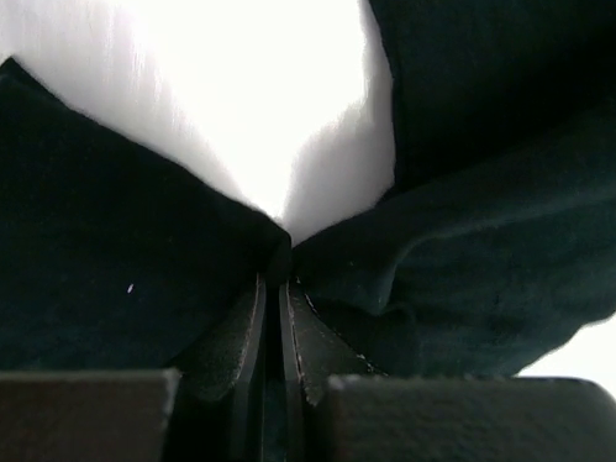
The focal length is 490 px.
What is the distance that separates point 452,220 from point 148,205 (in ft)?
0.280

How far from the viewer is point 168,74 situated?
11.6 cm

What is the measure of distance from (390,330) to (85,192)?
10.0cm

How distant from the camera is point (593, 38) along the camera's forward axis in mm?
146

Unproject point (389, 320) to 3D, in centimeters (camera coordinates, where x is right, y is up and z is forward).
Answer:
(2.6, -2.9, 15.8)

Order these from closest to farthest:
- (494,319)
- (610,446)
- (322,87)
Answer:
(610,446)
(322,87)
(494,319)

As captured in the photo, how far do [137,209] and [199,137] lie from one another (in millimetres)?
26

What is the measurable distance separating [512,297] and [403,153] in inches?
2.77

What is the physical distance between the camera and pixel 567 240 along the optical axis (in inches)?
6.75

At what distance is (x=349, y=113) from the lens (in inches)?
5.36

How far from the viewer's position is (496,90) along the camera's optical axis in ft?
0.475

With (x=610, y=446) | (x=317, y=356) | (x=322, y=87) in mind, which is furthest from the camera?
(x=322, y=87)

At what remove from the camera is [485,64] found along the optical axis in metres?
0.140

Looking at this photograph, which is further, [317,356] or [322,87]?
[322,87]

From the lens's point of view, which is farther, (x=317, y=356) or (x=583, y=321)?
(x=583, y=321)

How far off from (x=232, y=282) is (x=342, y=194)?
0.042 meters

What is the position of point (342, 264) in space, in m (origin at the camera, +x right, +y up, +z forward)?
(0.010, -0.010, 0.139)

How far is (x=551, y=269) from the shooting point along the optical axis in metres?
0.176

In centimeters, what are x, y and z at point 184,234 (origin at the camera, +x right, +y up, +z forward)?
(-3.5, -0.1, 13.5)

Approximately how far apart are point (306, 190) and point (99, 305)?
2.73 inches

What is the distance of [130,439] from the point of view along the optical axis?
0.031 meters

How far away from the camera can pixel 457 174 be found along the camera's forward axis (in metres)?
0.149

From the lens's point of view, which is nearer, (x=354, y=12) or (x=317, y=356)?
(x=317, y=356)
